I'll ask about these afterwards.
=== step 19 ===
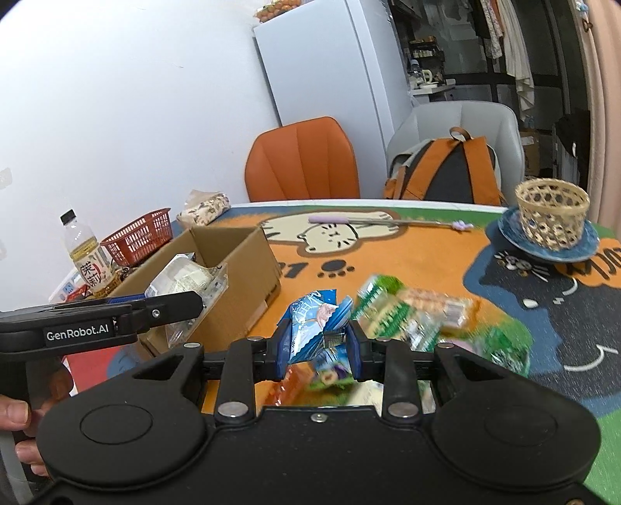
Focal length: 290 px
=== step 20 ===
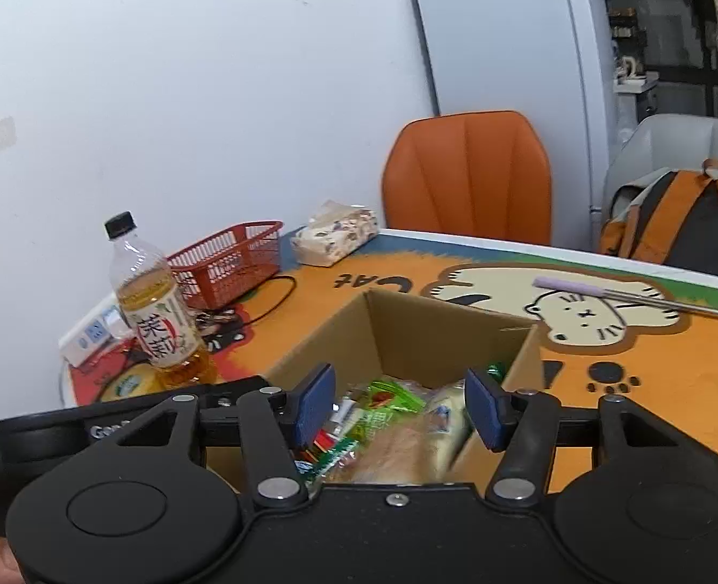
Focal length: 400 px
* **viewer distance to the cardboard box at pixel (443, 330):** 31 cm
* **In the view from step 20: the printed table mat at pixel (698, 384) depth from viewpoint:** 26 cm
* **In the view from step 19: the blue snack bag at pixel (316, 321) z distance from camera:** 14 cm
